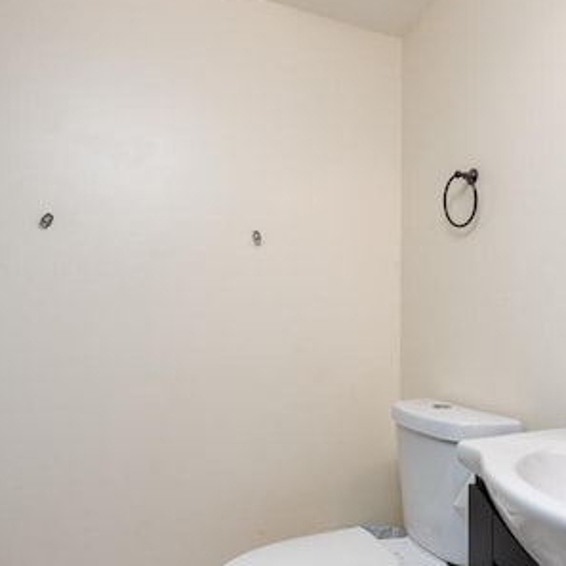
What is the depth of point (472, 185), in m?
1.50
